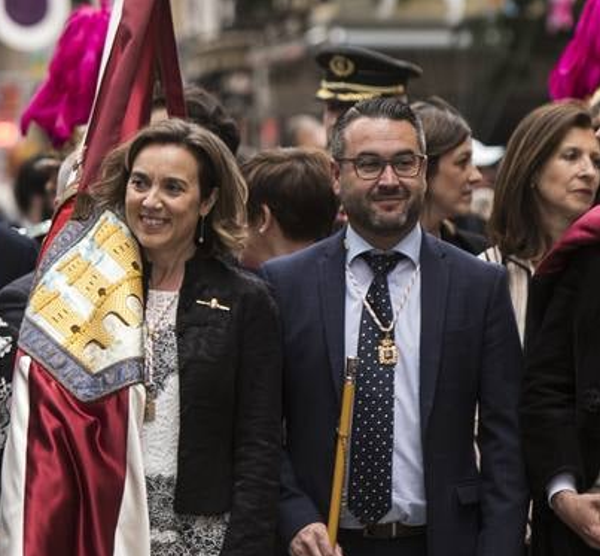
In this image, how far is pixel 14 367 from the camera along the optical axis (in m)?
14.2

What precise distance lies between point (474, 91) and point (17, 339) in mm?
44272

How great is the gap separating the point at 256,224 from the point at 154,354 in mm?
2940

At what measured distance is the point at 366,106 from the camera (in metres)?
14.5

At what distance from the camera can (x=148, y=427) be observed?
13749 mm

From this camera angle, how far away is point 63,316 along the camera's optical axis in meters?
13.8

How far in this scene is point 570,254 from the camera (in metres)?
14.1

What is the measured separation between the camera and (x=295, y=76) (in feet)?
241

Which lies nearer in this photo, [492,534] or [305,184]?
[492,534]

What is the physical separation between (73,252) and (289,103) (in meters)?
60.2

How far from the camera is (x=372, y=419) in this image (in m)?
14.2

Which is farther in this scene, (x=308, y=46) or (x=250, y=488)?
(x=308, y=46)

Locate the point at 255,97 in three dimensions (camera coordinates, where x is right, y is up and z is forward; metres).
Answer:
(-0.58, 2.32, 76.15)

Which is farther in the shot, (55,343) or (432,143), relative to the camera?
(432,143)

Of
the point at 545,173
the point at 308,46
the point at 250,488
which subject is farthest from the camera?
the point at 308,46

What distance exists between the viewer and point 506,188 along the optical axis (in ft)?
53.3

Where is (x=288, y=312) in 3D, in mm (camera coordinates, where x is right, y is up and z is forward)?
(-29, -83, 14372)

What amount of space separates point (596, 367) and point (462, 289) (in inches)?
21.2

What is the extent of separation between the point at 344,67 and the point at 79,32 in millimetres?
855

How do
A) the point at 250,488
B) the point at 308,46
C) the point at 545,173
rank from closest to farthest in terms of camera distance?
the point at 250,488 < the point at 545,173 < the point at 308,46

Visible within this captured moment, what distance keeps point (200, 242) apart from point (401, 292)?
0.57 m

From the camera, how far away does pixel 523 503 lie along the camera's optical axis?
14.1 meters

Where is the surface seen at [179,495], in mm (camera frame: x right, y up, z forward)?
(-280, -504, 13668)
